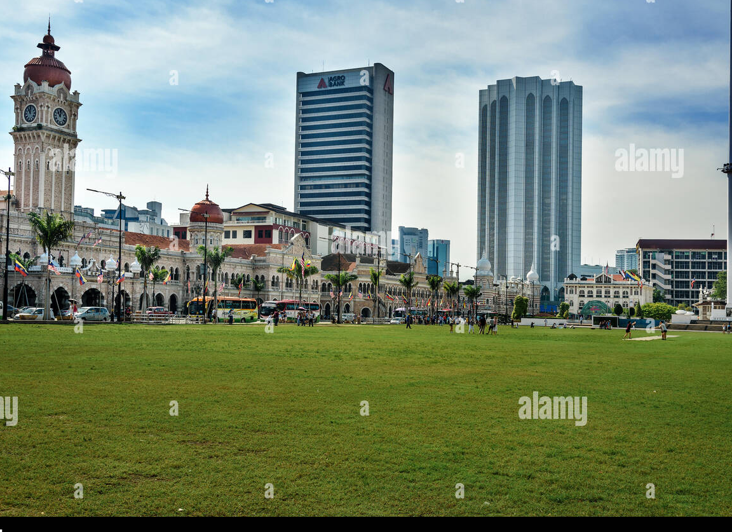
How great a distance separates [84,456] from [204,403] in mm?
4754

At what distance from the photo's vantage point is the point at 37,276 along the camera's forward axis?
7352 centimetres

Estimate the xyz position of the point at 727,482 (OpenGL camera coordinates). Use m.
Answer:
(4.91, -2.93, -8.73)

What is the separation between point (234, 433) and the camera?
11.0 meters

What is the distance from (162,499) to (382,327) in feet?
204

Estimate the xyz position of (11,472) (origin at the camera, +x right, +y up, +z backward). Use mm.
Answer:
(-4673, -2726, -8487)

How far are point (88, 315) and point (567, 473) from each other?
56.8 metres

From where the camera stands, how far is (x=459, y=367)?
2362 centimetres

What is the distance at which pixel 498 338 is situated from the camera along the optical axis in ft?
157

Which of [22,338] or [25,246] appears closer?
[22,338]

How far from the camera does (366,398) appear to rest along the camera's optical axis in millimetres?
15354

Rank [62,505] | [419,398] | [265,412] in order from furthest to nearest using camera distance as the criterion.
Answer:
1. [419,398]
2. [265,412]
3. [62,505]

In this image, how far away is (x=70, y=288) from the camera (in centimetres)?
7738

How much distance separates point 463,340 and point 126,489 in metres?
36.7

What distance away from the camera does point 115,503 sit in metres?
7.42

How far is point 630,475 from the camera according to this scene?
905cm

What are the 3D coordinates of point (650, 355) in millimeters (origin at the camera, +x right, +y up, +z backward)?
(14006, -4410, -31713)

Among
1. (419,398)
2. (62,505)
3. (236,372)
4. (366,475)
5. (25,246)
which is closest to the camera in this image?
(62,505)

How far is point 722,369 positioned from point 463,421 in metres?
16.7

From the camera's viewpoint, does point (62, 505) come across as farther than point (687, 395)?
No

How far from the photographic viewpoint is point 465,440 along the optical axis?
10975 mm

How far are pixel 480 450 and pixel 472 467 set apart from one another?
1.04 meters

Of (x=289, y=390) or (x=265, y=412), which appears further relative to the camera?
(x=289, y=390)
